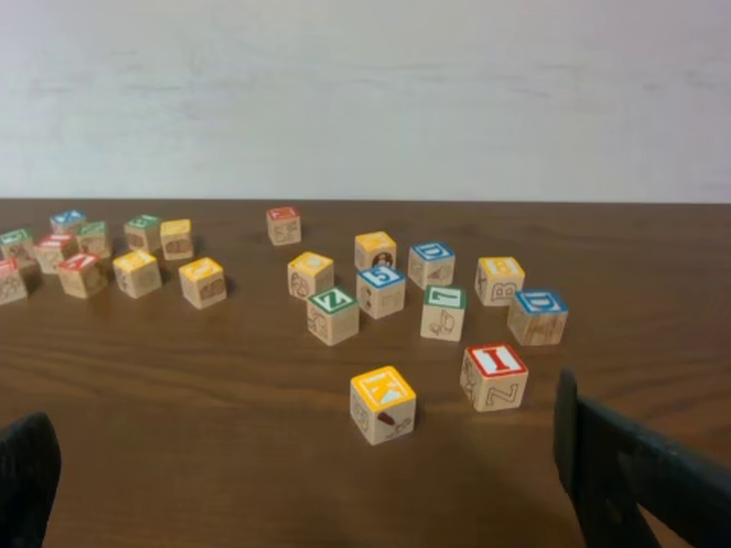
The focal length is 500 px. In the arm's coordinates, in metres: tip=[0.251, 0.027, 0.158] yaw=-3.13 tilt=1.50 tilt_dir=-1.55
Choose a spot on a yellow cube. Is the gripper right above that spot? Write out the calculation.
Yellow cube: at (383, 402)
Going straight down, the gripper lands: below the picture
Error right in the picture: about 0.042 m
Error up in the picture: about 0.152 m
Picture right, in the arm's axes = (cos(yaw), sin(yaw)) = (cos(-3.13), sin(-3.13)) = (-1.000, -0.012)
Picture up, in the arm's axes = (-sin(yaw), cos(yaw)) = (0.012, -1.000)
Move = error right * picture right + error up * picture up = 0.042 * (-1.000, -0.012) + 0.152 * (0.012, -1.000) = (-0.040, -0.153) m
Goal = tip + move = (0.251, 0.027) + (-0.040, -0.153) = (0.211, -0.126) m
Length of the move = sqrt((-0.040)^2 + (-0.153)^2) = 0.158 m
Lined up (within 0.02 m)? 0.158 >= 0.02, so no
